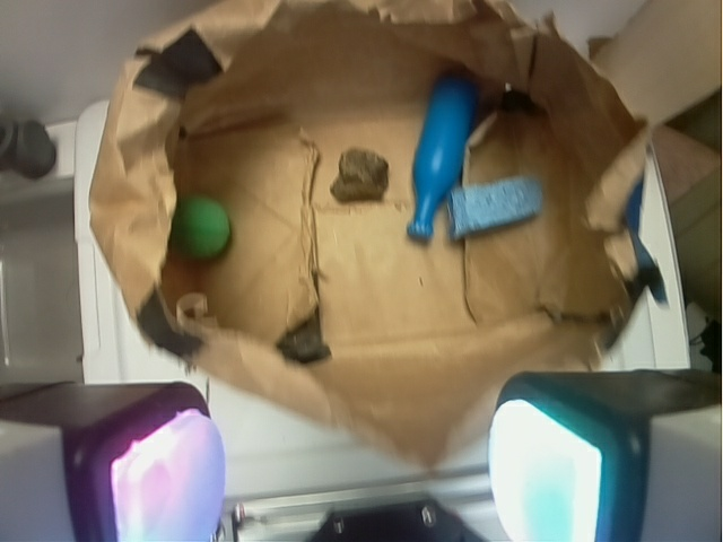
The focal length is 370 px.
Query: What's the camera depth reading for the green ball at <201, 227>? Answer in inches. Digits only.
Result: 9.2
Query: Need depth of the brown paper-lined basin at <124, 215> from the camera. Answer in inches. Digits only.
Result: 6.4
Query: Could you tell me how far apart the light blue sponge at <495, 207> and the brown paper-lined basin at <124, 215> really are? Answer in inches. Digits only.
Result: 8.3
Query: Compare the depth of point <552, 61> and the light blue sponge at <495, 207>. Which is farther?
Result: light blue sponge at <495, 207>
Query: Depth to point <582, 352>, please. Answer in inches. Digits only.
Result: 6.0
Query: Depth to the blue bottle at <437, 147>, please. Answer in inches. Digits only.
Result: 9.5
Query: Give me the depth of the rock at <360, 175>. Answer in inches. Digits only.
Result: 9.4
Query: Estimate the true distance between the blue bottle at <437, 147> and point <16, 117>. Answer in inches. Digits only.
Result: 13.0
